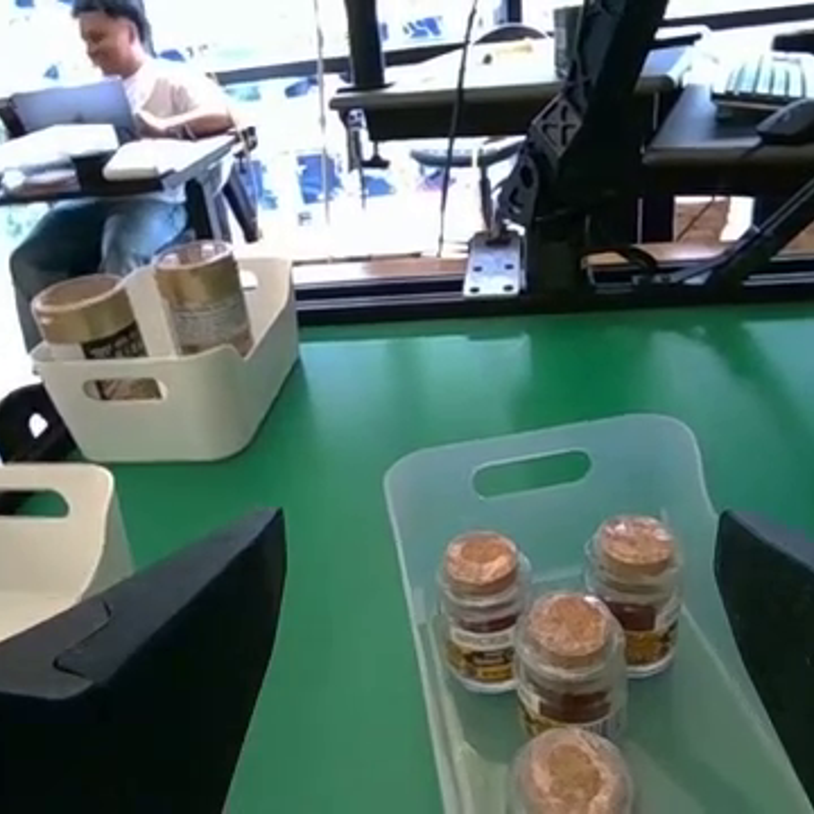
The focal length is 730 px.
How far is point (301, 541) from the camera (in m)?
0.417
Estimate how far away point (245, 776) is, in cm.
29.4
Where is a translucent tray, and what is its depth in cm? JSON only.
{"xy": [702, 745], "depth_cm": 28.5}
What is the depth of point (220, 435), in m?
0.485
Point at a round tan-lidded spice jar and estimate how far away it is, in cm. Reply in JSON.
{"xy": [485, 564], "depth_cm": 28.7}
